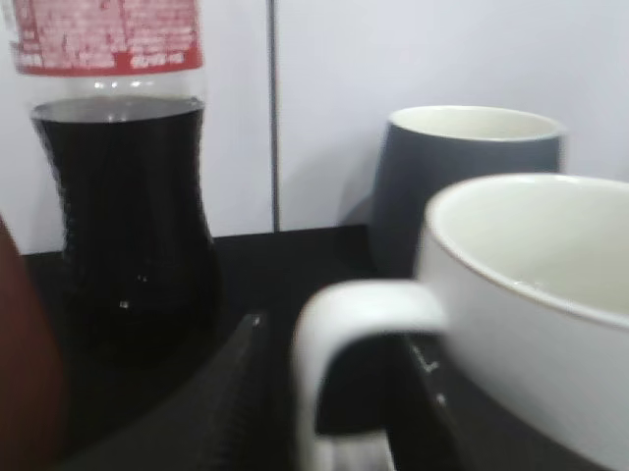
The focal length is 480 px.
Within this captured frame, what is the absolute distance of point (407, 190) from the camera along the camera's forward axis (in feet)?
0.67

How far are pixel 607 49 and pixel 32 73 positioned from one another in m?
0.30

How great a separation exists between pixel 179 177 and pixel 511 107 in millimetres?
212

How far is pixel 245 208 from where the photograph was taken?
27.1 centimetres

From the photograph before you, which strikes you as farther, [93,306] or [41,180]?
[41,180]

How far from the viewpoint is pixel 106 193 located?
154 mm

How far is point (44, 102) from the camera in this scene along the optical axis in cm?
15.0

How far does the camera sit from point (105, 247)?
0.16 metres

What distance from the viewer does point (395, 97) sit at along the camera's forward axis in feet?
0.88

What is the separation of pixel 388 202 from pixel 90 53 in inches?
5.12

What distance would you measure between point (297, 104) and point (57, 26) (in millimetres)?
137

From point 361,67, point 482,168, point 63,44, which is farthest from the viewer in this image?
point 361,67

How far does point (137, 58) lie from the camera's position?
14.0 centimetres

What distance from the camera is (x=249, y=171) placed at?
0.27m

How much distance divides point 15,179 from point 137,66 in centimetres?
13.9

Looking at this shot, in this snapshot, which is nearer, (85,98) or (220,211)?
(85,98)

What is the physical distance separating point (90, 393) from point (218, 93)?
15.1cm

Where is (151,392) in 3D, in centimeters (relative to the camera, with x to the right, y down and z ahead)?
(-5.1, 5.5, 15.4)

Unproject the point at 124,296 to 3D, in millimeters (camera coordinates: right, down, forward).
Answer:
(-66, 27, 169)

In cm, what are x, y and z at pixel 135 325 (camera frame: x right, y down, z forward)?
(-6.4, 3.8, 17.2)

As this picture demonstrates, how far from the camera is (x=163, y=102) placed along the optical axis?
0.15 meters

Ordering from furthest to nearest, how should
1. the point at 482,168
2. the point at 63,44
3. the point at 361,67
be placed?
the point at 361,67, the point at 482,168, the point at 63,44

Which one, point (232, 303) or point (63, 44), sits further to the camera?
point (232, 303)
